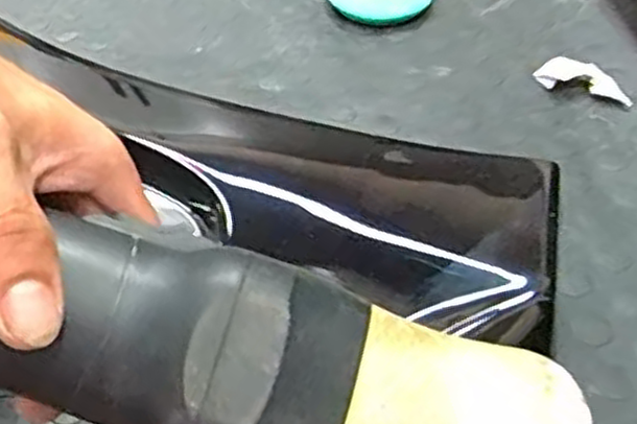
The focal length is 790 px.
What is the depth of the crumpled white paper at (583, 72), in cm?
61.6
